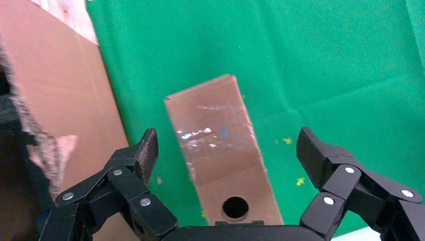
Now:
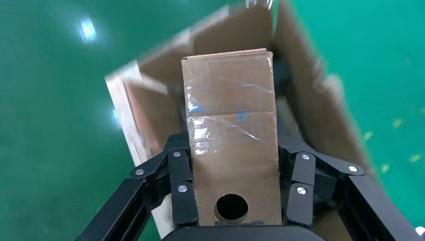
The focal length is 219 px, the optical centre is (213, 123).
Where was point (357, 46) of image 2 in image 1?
[215, 44]
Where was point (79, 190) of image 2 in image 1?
out of view
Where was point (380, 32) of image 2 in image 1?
[244, 30]
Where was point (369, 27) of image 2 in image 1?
[233, 21]
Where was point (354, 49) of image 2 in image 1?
[211, 46]
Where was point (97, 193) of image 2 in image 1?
out of view
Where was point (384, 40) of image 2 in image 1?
[247, 43]
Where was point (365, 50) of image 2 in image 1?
[224, 51]
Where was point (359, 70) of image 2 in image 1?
[213, 76]
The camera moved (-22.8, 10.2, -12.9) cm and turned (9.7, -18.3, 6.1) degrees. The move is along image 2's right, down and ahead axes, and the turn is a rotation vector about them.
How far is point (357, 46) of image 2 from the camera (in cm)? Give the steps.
In image 1: (215, 44)
Lens distortion: small
Without the rotation = (215, 44) rotated by (-9.7, 18.3, -6.1) degrees = (279, 78)
Parallax in x = 279 - 357 = -78 px
Pixels from centre = 279 - 213 = 66 px
Depth = (focal length × move right - pixels from centre × move ahead) / parallax = (219 × (-22.8) - 66 × (-12.9)) / (-78) = (-4993.2 - (-851.4)) / (-78) = -4141.8 / (-78) = 53.1 cm
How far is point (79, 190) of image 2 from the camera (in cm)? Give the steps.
In image 1: out of view, so can't triangulate
Depth by eye ≈ 58.2 cm
